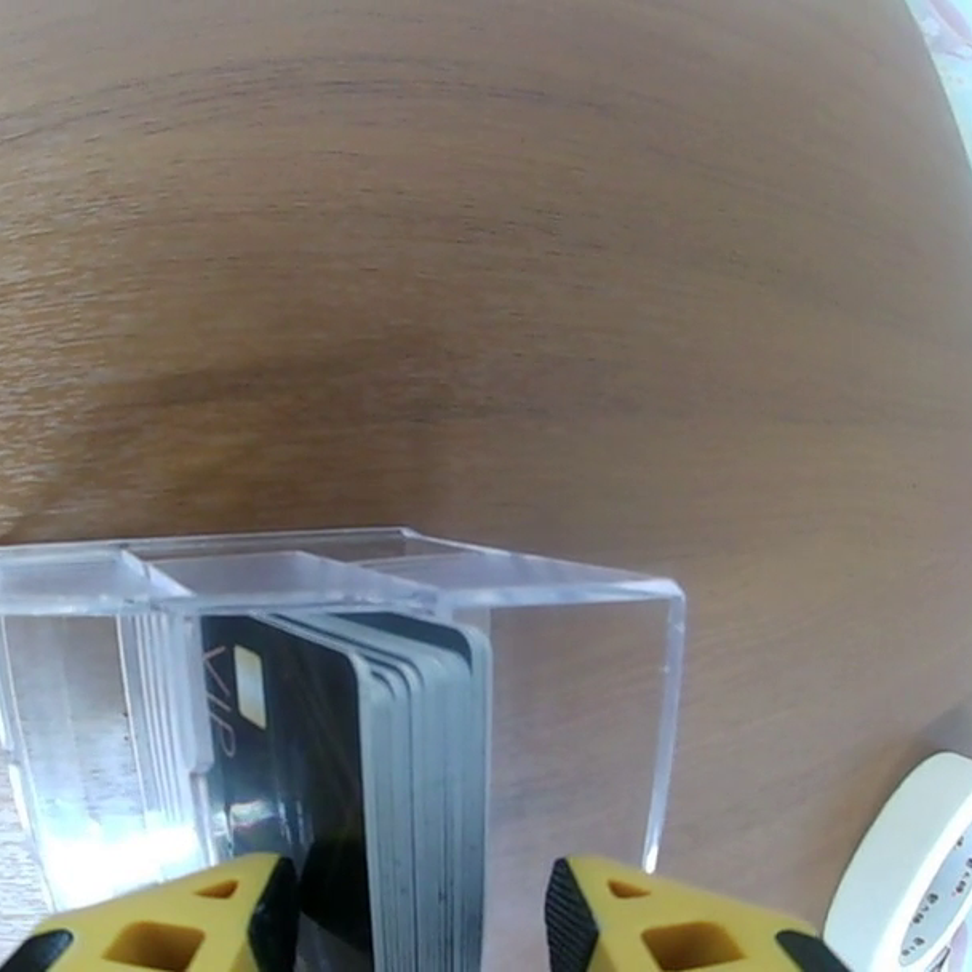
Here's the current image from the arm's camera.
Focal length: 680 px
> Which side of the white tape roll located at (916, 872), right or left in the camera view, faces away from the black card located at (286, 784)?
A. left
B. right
B. right
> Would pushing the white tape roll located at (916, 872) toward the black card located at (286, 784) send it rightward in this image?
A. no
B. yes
A. no
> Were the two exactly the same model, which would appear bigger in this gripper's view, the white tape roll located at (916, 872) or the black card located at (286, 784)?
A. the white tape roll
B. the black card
B. the black card
